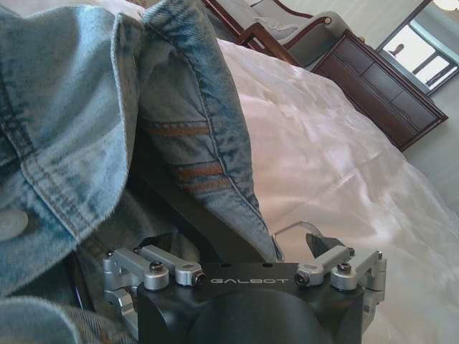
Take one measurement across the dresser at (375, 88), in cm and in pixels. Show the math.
Physical span ≈ 111.8 cm
Endpoints: (331, 49), (425, 133)
Span in pixels = sqrt((425 - 331)^2 + (133 - 49)^2) = 126 px
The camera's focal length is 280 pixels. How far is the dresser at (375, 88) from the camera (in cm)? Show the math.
Distance = focal length * physical span / span in pixels = 280 * 111.8 / 126 = 248.4 cm
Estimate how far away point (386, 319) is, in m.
0.334
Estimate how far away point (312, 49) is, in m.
2.691
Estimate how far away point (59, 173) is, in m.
0.158
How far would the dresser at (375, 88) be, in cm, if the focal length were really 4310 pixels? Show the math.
Distance = focal length * physical span / span in pixels = 4310 * 111.8 / 126 = 3824.3 cm
